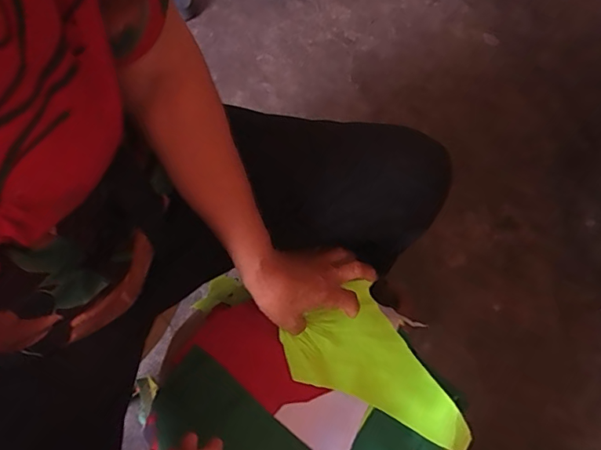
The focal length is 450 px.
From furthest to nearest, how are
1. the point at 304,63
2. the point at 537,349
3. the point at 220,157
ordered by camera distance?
the point at 304,63 > the point at 537,349 > the point at 220,157

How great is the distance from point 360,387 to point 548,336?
56.9 cm

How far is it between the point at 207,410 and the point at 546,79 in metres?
1.088

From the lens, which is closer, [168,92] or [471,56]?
[168,92]

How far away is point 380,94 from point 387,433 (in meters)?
0.748

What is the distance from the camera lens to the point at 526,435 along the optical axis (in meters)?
0.875

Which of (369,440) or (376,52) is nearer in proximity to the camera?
(369,440)

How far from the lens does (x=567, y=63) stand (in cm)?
115.7

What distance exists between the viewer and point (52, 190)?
0.880 feet

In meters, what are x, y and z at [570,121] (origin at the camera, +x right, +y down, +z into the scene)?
(0.620, -0.242, 1.109)

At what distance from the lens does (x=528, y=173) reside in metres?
1.062

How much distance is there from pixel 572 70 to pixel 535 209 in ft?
1.286

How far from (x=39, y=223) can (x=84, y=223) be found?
0.048 meters

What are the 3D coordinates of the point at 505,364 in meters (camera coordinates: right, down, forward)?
(0.380, 0.259, 0.909)

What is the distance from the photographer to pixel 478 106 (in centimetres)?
107.3

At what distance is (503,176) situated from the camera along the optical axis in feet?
3.432

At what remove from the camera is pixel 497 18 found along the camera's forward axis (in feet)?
3.788

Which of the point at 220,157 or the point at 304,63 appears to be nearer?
the point at 220,157

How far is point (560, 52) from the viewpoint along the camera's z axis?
117.0 cm

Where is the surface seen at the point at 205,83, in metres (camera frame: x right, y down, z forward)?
(-0.078, -0.116, 0.358)

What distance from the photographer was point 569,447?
88.0 cm

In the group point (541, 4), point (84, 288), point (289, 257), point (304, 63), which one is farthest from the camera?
point (541, 4)

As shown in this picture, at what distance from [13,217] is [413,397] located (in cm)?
44.3
